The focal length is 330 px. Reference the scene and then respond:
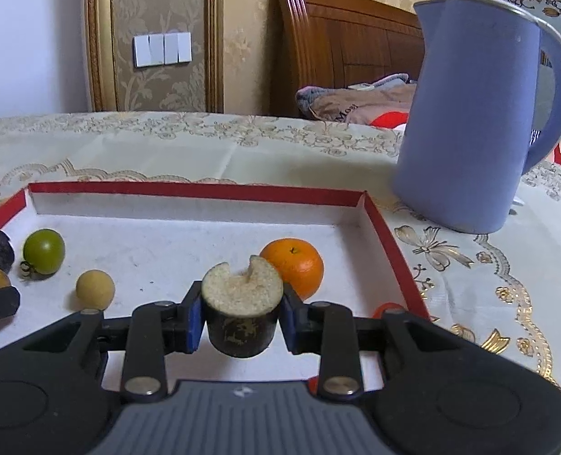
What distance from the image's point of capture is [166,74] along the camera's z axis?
0.866 meters

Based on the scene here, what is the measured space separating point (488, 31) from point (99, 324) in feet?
1.128

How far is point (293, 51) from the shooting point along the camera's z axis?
1.029 metres

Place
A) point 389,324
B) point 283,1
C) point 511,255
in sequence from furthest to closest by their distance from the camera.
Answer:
point 283,1 → point 511,255 → point 389,324

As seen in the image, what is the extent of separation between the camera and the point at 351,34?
1.184m

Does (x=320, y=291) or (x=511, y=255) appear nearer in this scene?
(x=320, y=291)

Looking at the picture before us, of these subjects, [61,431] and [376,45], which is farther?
[376,45]

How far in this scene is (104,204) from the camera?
27.0cm

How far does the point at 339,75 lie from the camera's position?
3.920ft

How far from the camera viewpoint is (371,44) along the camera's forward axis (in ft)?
4.196

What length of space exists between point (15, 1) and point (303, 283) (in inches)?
39.28

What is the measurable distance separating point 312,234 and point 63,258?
0.199 meters

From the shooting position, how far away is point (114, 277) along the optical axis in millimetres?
221

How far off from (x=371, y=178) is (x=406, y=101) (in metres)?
0.932

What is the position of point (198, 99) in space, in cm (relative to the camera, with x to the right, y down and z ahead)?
(-24.9, -39.9, 97.4)

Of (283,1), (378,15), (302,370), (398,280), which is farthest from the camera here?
(378,15)

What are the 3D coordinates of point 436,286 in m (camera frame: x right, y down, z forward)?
(0.123, 0.047, 0.242)

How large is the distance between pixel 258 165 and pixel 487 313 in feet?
0.958

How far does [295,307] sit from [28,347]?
80mm

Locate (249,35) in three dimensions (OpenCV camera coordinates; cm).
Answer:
(-9.1, -65.3, 101.8)

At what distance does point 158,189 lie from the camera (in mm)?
271

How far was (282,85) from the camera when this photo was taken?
1.119m

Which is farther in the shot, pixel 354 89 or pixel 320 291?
pixel 354 89
